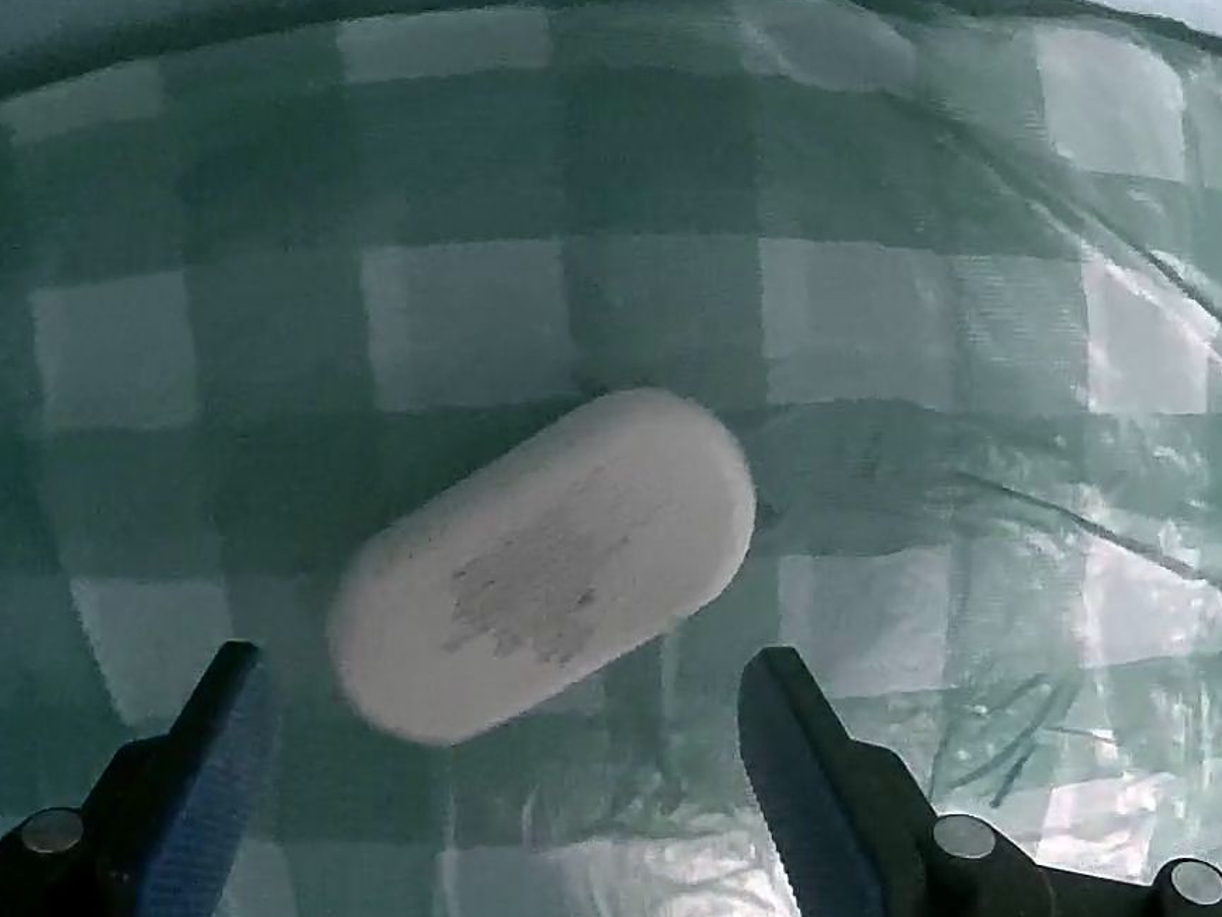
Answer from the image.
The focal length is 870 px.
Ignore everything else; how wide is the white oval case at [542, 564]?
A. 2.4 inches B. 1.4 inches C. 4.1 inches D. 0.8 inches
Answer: B.
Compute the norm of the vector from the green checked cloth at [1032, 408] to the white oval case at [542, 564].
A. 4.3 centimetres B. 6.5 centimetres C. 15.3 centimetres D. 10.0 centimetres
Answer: D.
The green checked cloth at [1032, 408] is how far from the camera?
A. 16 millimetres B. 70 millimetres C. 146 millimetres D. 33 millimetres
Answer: C.
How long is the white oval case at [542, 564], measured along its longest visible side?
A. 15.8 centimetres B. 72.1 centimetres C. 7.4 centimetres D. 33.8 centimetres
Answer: C.
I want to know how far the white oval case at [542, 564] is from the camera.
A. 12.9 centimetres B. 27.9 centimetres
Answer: A.
